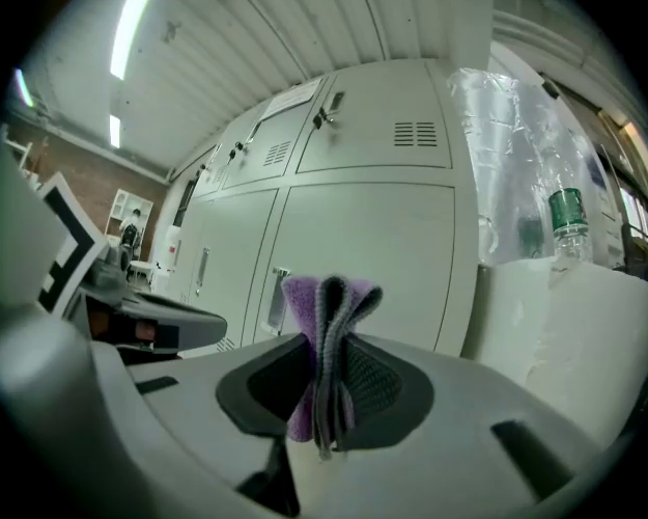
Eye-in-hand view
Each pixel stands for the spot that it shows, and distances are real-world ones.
d(the spot at pixel (452, 235), the spot at pixel (347, 370)) = 18.1 centimeters
farthest of the spot at pixel (321, 383) and the spot at pixel (254, 170) = the spot at pixel (254, 170)
the spot at pixel (347, 370) distance to camera = 8.8 centimeters
lens-to-spot at pixel (426, 196) distance = 17.1 centimeters
straight-line distance the spot at pixel (254, 170) to the spot at pixel (426, 196) = 37.7 centimeters
the spot at pixel (384, 334) depth from viewpoint = 16.8 centimeters
camera-to-spot at pixel (452, 235) distance = 15.2 centimeters
